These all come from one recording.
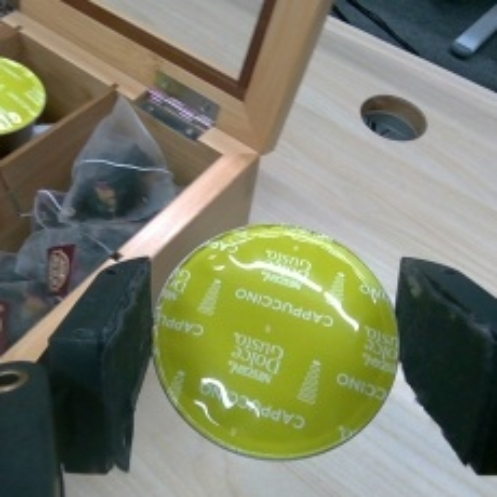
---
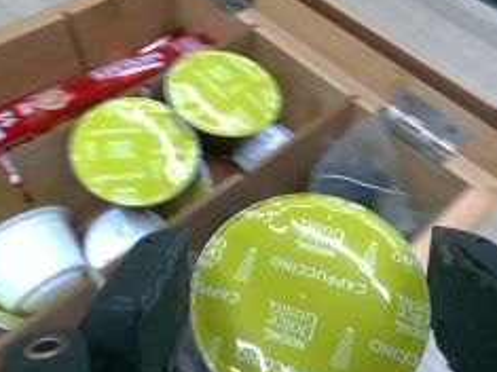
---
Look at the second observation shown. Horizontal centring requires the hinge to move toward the left.
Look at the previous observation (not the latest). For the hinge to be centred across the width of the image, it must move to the right.
